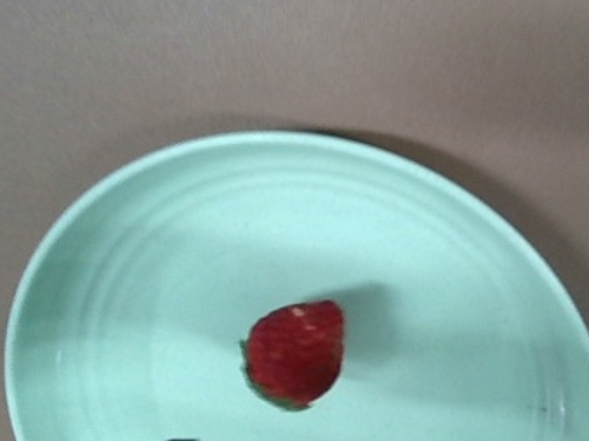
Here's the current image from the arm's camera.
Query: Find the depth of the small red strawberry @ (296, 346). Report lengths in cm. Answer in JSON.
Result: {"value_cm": 19.4}
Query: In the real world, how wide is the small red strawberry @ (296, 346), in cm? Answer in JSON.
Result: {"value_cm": 2.8}
